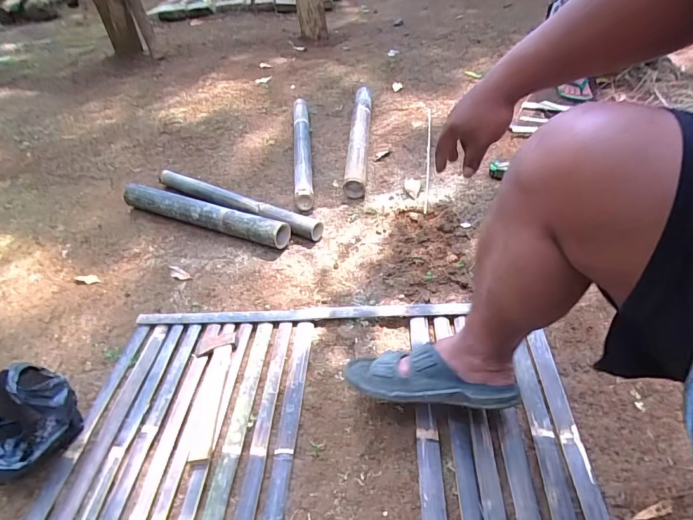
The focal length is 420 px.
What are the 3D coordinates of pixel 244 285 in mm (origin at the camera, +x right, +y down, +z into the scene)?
(-254, 64, 1057)

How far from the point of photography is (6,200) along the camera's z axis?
4.792 feet

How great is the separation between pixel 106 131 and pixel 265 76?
80.4cm

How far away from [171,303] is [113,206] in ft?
1.77

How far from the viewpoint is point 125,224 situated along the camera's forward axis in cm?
129.2

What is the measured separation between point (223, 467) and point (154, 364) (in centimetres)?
28.5

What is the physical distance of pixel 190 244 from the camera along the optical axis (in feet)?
3.94

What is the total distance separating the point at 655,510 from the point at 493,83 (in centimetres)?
64.1

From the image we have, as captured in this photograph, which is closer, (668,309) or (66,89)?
(668,309)

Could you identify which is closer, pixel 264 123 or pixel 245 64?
pixel 264 123

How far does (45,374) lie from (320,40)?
7.798 feet

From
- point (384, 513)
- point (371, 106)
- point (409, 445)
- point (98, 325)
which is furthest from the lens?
point (371, 106)

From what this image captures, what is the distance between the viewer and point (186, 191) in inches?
53.98

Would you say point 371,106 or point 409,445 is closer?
point 409,445

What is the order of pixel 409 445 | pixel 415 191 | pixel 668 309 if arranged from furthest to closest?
pixel 415 191, pixel 409 445, pixel 668 309

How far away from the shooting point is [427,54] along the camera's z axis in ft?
7.05

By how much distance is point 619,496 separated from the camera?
2.063 feet

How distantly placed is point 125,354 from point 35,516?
0.31m

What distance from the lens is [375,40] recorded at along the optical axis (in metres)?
2.43

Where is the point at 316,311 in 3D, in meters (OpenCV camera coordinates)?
(-0.066, 0.114, 0.940)

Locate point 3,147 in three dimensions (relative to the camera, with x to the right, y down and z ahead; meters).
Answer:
(-1.407, -0.462, 1.736)

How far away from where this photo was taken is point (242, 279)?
107.5 cm

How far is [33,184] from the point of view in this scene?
1.51 metres
